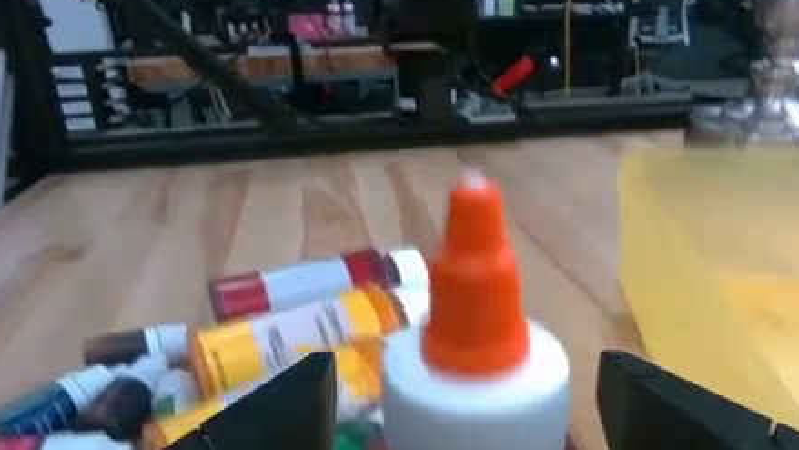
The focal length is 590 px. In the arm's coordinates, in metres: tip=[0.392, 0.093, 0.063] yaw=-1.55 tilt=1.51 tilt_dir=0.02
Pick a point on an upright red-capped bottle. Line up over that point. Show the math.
Upright red-capped bottle: at (472, 412)
Going straight down, the gripper lands: below the image
Offset right in the image ≈ -0.003 m
Offset up in the image ≈ -0.026 m (measured parallel to the ground, though from here the point appears above the landing spot)
Image right, in the arm's axes = (cos(yaw), sin(yaw)) = (cos(-1.55), sin(-1.55)) = (0.021, -1.000)
Image up, in the arm's axes = (-sin(yaw), cos(yaw)) = (1.000, 0.021)
Move = offset right × image right + offset up × image up = -0.003 × (0.021, -1.000) + (-0.026) × (1.000, 0.021) = (-0.026, 0.002) m
Target = tip + move = (0.392, 0.093) + (-0.026, 0.002) = (0.366, 0.095) m
Distance to move = √((-0.026)² + 0.002²) = 0.026 m
Lined up already (within 0.02 m)? 0.026 ≥ 0.02, so no
